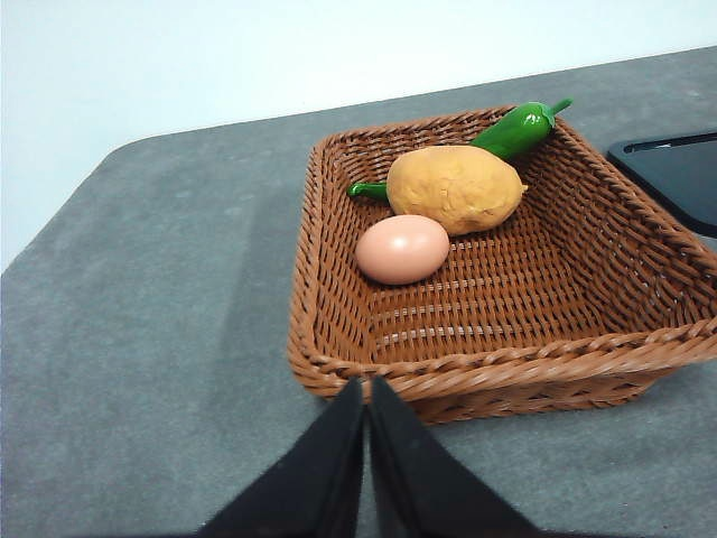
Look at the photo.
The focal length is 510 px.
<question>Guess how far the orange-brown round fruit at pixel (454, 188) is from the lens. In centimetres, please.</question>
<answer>33.3 cm.</answer>
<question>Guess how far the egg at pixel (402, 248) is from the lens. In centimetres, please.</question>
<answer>31.0 cm.</answer>
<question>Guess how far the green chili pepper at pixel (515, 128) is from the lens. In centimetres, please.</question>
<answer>37.9 cm.</answer>
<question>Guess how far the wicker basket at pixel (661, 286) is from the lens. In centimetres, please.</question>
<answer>24.9 cm.</answer>
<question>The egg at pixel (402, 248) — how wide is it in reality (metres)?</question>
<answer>0.058 m.</answer>
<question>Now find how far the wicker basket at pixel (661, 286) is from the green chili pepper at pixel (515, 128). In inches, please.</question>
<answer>6.9 in.</answer>
